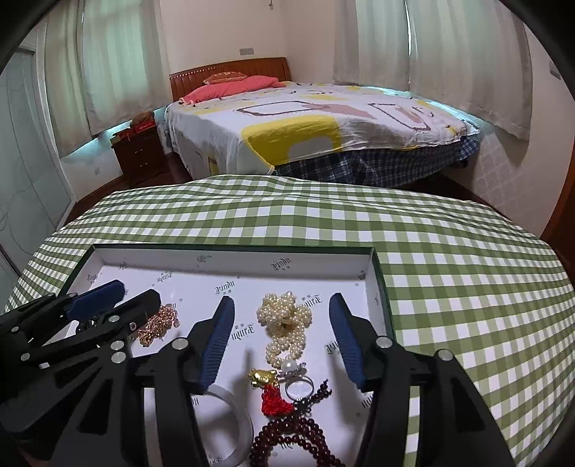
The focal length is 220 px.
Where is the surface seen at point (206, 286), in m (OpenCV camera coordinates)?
(-0.069, 0.037, 0.196)

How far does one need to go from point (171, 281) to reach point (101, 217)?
293 mm

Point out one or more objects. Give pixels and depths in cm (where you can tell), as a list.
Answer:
- tassel (274,401): 11.2 cm
- pearl necklace (286,316)
- tray (230,256): 19.0 cm
- bead bracelet (288,437)

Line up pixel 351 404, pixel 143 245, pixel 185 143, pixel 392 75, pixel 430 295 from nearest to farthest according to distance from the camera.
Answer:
pixel 351 404 < pixel 430 295 < pixel 143 245 < pixel 185 143 < pixel 392 75

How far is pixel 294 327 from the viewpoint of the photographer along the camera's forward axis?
156 mm

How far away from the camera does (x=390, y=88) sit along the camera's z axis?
1.135m

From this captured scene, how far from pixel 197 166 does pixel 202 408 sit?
2.869 feet

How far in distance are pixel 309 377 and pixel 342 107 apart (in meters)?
0.664

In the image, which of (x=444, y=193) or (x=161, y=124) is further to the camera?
(x=161, y=124)

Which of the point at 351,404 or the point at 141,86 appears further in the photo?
the point at 141,86

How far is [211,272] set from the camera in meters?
0.205

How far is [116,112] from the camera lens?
1.371 meters

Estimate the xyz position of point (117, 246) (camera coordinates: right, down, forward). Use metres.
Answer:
(-0.194, 0.000, 0.210)

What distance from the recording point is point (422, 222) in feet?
0.750

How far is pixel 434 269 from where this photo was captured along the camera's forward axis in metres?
0.185

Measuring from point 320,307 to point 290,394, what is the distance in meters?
0.074

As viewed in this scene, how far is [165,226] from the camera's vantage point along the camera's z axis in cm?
27.8

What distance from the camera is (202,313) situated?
17.5cm
